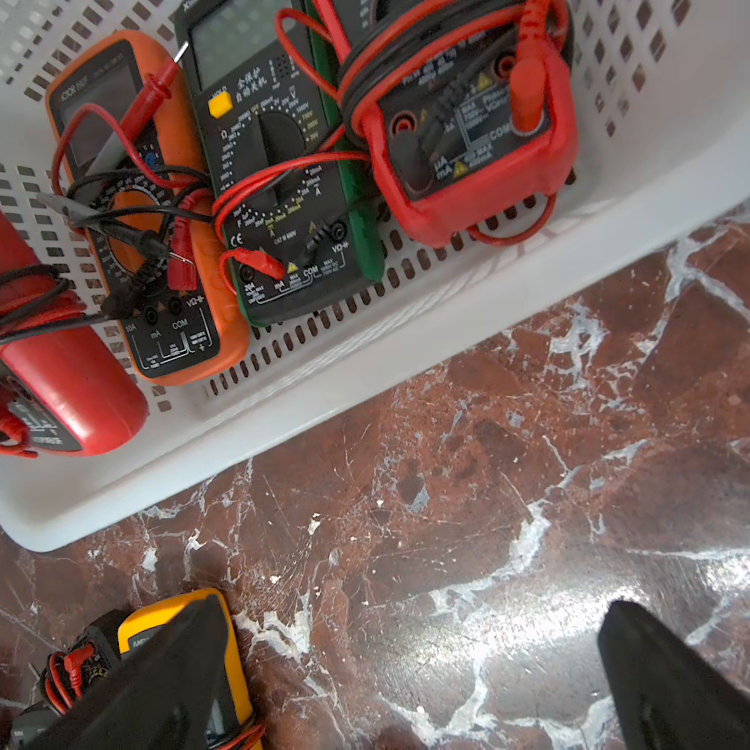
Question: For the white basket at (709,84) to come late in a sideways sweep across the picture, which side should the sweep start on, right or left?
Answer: Left

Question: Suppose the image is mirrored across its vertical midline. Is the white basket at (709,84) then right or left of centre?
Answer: Left

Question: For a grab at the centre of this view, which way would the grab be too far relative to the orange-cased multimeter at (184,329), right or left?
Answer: Right

